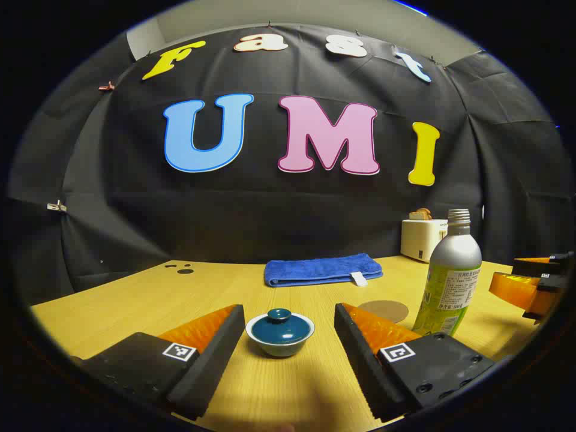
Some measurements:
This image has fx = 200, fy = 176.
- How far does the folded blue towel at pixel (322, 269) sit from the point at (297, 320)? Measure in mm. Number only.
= 347
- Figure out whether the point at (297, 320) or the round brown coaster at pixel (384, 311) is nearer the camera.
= point at (297, 320)
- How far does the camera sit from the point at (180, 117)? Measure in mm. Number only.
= 527
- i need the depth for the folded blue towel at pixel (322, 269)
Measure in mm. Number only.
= 522
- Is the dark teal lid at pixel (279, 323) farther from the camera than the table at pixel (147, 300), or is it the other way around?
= table
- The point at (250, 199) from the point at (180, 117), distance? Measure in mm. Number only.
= 440
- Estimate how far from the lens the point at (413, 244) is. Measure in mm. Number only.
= 594
